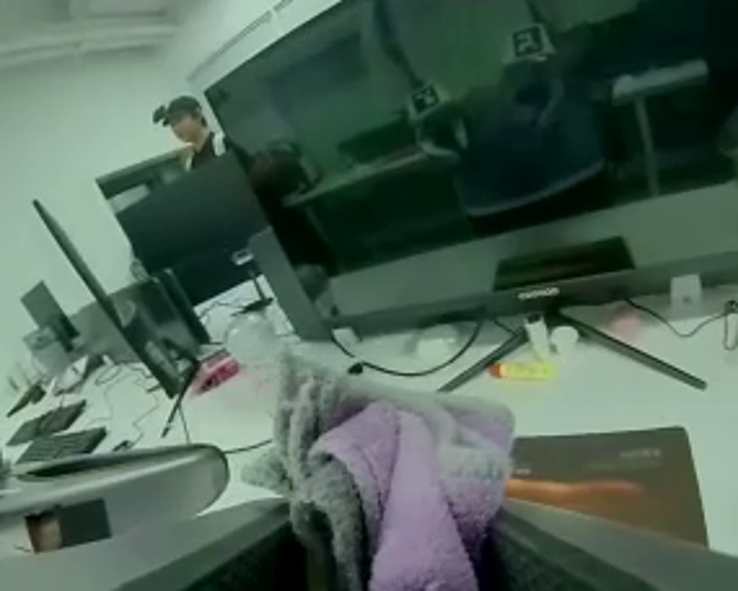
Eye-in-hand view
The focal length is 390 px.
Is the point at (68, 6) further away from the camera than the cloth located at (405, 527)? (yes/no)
Yes
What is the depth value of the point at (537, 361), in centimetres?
47
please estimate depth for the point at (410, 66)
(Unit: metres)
0.34
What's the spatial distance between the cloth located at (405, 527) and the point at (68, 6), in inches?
165
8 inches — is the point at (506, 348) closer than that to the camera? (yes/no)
No
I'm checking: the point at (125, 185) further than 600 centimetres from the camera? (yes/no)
No
